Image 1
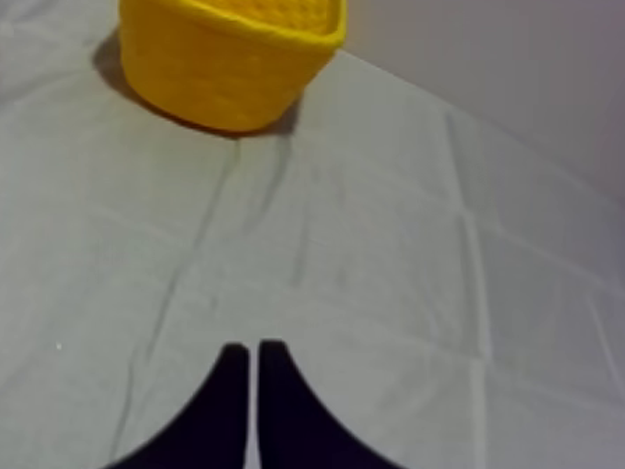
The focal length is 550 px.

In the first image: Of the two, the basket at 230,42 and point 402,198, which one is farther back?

Point 402,198

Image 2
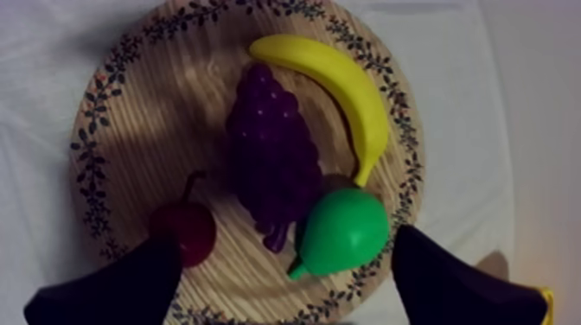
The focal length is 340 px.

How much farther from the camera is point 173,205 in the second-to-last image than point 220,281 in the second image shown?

103 mm

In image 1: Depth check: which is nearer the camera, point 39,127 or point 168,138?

Point 39,127

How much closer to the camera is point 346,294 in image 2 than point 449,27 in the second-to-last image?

313 mm

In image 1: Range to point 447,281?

428 mm

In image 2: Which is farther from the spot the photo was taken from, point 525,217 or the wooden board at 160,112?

Point 525,217

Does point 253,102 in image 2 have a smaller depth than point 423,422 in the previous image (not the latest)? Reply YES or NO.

YES

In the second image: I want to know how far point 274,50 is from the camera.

236 mm

